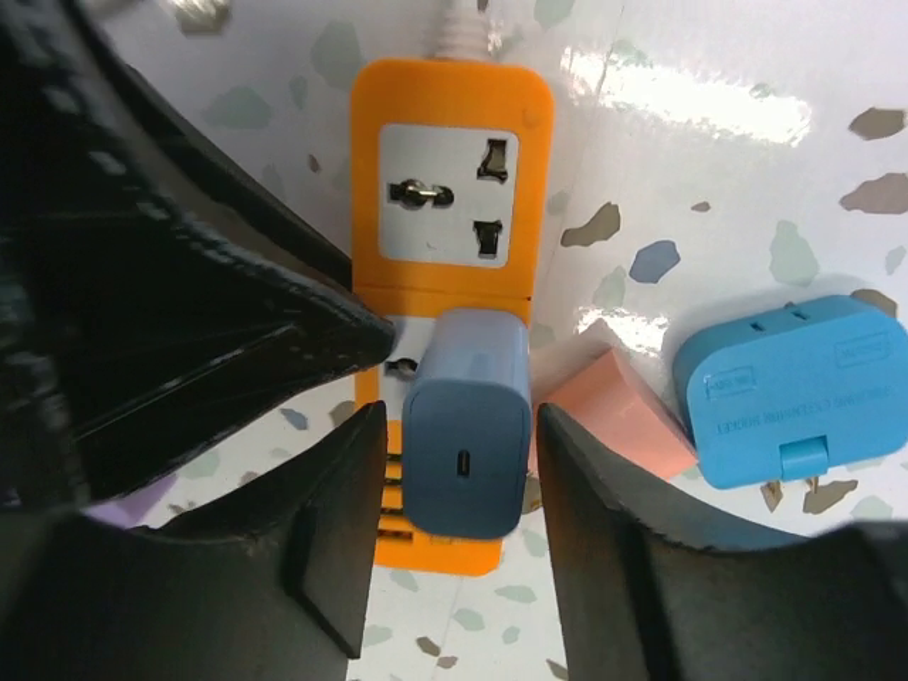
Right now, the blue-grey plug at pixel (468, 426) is 1.3 in from the gripper tips.
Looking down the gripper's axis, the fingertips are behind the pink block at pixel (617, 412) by 0.4 in.
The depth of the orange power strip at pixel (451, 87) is 5.0 in.
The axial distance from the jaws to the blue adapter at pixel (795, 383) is 0.7 in.
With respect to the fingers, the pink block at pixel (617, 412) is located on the right.
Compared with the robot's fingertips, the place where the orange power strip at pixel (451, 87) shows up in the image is higher.
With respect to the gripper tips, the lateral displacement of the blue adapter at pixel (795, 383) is 4.0 in right.
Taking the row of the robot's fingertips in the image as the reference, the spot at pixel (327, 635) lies below it.
